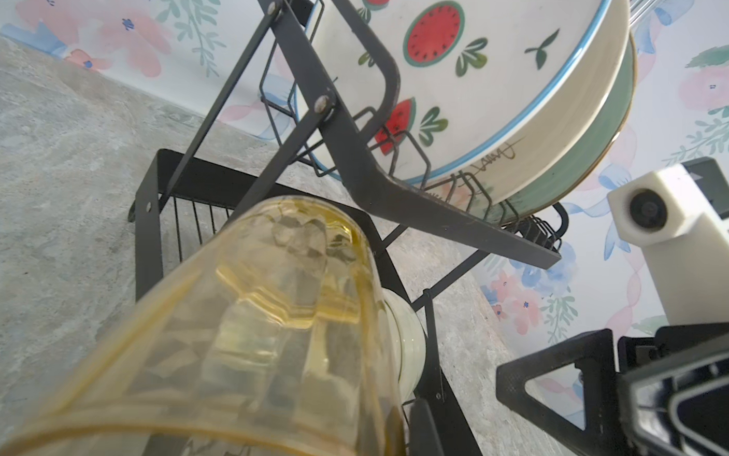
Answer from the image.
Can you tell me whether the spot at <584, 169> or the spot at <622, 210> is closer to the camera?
The spot at <622, 210>
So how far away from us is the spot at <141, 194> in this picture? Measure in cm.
~33.2 cm
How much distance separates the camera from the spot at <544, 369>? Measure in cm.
~16.9 cm
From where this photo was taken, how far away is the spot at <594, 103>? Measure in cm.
~17.5 cm
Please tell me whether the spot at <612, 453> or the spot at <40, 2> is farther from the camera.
The spot at <40, 2>
